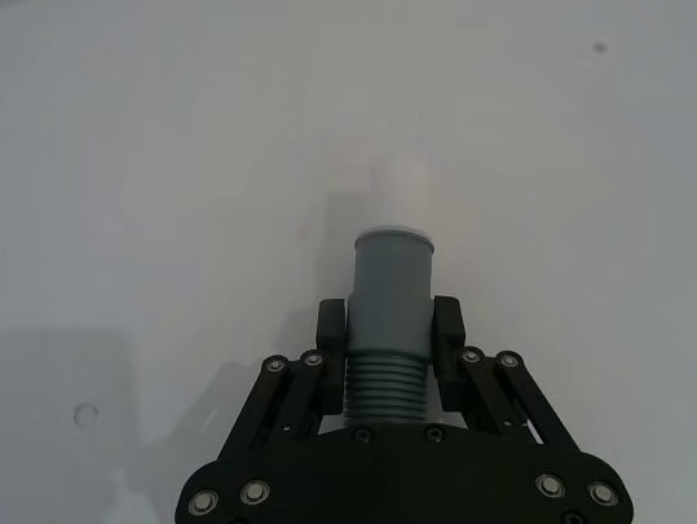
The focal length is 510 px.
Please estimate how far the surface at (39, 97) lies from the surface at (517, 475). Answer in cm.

25.7 cm.

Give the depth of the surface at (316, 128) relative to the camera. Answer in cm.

22.2 cm.

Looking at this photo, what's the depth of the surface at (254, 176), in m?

0.217 m.

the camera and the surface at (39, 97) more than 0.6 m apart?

No.

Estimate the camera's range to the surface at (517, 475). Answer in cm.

10.4 cm.

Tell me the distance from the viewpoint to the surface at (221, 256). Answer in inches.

8.2 in.

